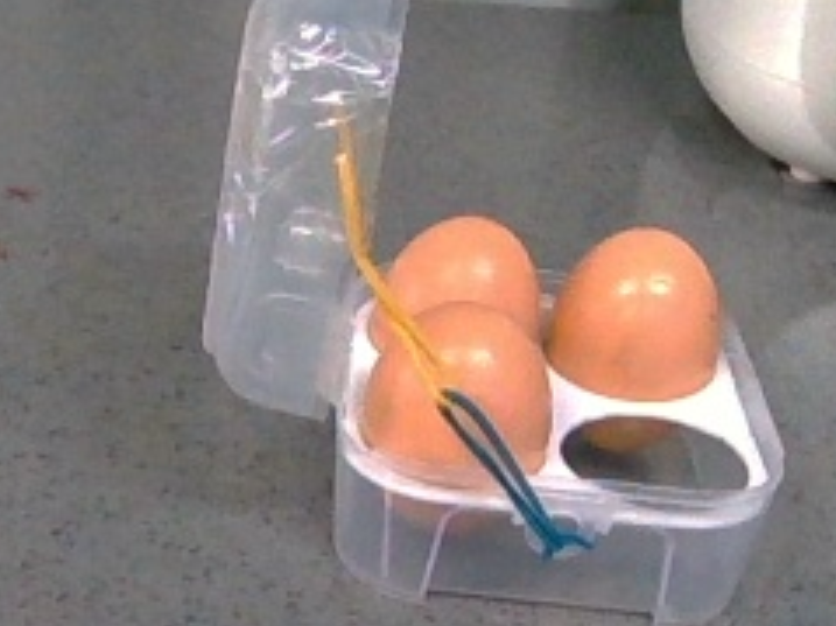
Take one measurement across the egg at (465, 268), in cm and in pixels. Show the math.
Actual size ≈ 3.5 cm
Endpoints: (400, 257), (538, 281)
Size in pixels = √((538 - 400)² + (281 - 257)²) = 140 px
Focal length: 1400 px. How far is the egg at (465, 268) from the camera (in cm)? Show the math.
Distance = focal length × actual size / size in pixels = 1400 × 3.5 / 140 = 35.0 cm
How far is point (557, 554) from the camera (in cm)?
30.3
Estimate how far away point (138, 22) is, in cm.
70.5
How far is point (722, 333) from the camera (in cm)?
35.3
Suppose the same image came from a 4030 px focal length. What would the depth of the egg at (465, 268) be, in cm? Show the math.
Distance = focal length × actual size / size in pixels = 4030 × 3.5 / 140 = 100.8 cm
